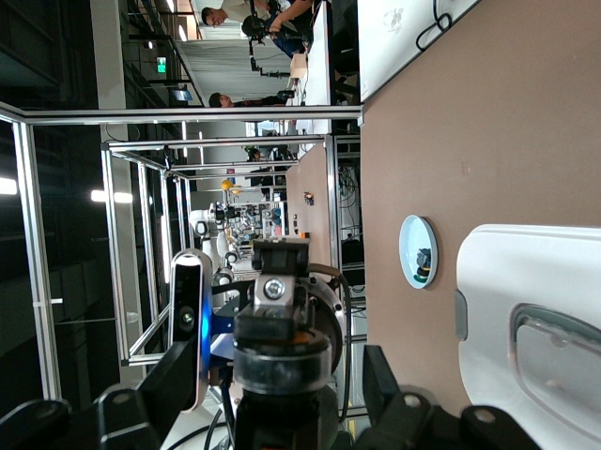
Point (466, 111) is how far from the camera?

Depth: 692mm.

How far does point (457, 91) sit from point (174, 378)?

Roughly 756mm.

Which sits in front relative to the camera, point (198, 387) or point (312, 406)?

Point (312, 406), I think.

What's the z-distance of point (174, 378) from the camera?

I'd say 134mm.

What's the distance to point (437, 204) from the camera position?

I'd estimate 822mm.

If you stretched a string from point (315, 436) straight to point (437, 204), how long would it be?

Close to 721mm.

